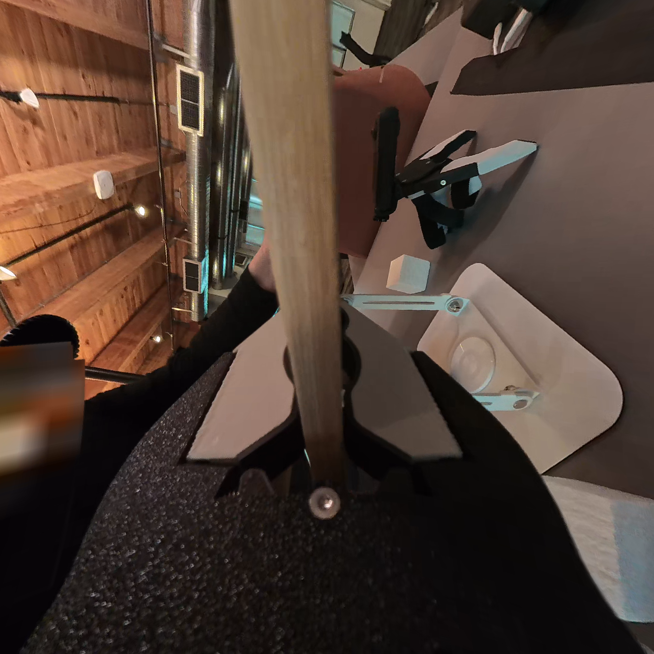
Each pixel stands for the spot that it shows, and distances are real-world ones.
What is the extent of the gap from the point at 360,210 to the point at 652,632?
2.577 ft

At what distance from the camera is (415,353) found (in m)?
0.096

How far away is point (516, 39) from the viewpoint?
0.357 metres

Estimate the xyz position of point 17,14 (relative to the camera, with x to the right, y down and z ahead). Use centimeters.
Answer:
(-240.8, -243.2, 213.3)

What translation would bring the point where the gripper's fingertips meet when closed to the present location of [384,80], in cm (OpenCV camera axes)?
(13.1, -54.8, 47.3)

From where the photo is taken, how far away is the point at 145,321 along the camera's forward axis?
4.848m

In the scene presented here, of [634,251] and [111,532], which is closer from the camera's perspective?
[111,532]

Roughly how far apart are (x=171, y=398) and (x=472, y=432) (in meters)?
0.523

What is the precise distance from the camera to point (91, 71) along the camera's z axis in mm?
2908

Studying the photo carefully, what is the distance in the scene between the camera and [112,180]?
302.1 cm

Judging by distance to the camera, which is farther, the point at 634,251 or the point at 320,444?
the point at 634,251

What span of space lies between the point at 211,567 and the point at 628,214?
0.994 feet

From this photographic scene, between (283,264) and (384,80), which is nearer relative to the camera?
(283,264)

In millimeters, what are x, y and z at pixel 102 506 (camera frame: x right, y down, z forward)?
(-45, 36, 55)

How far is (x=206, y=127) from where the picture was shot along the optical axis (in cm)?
406.1

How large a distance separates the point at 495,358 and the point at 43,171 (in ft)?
12.799

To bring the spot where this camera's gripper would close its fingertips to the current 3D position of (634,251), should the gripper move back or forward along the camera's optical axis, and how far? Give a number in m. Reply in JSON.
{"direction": "forward", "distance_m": 0.035}

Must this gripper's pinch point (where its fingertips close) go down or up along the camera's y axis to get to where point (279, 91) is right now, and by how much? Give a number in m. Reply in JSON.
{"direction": "up", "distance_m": 0.021}

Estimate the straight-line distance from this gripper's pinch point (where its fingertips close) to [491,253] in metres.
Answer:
0.264

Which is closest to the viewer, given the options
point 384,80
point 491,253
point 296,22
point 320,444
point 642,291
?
point 296,22

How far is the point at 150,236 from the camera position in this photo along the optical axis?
4.683m

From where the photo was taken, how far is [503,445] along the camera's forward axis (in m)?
0.067

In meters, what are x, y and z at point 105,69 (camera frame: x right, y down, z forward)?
(-2.477, -2.868, 3.062)

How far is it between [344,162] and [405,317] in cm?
44.3

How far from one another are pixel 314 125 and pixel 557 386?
26.3cm

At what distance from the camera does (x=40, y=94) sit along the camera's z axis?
7.847ft

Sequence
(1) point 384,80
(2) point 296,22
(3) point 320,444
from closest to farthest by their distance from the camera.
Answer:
(2) point 296,22
(3) point 320,444
(1) point 384,80
